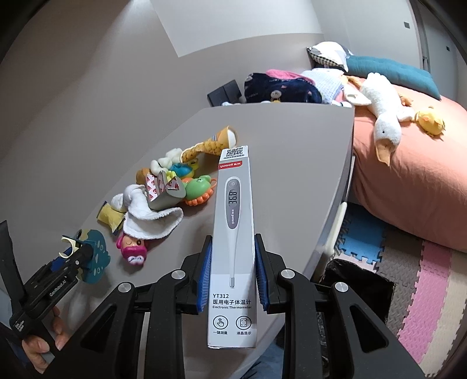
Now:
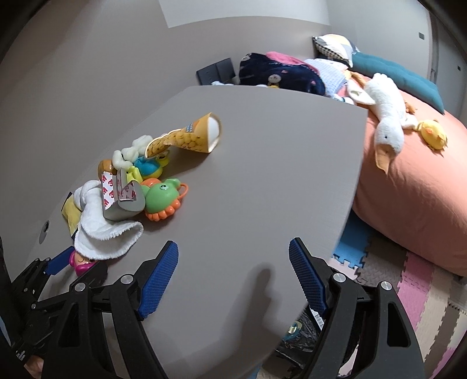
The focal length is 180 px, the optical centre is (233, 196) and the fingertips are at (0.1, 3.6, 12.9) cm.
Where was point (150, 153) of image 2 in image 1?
[184, 159]
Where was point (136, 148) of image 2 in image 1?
[170, 158]
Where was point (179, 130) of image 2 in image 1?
[205, 141]
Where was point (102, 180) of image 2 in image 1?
[145, 181]
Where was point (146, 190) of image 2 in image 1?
[185, 184]
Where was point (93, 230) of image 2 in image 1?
[142, 215]
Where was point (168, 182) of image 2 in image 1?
[202, 177]
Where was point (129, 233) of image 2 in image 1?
[171, 219]
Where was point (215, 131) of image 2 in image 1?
[233, 140]
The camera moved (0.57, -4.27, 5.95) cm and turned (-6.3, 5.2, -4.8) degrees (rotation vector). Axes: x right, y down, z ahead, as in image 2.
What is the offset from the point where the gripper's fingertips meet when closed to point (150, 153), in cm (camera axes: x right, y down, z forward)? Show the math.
Same point in image 1: (184, 159)
Lens distortion: too large to triangulate
Estimated depth ≈ 19.9 cm
Right of the camera ≈ -10.2 cm
Down from the camera ≈ -5.3 cm
From the fingertips = (right, down, depth) − fingertips = (-10.2, -5.3, 19.9) − (0.1, 3.6, 12.9) = (-10.3, -8.9, 7.0) cm
Between the fingers? no
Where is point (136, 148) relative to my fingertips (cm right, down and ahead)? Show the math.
Same point in image 1: (170, 158)
Lens distortion: too large to triangulate
Estimated depth ≈ 22.5 cm
Right of the camera ≈ -14.0 cm
Down from the camera ≈ -6.9 cm
From the fingertips = (right, down, depth) − fingertips = (-14.0, -6.9, 22.5) − (0.1, 3.6, 12.9) = (-14.1, -10.5, 9.6) cm
Between the fingers? no
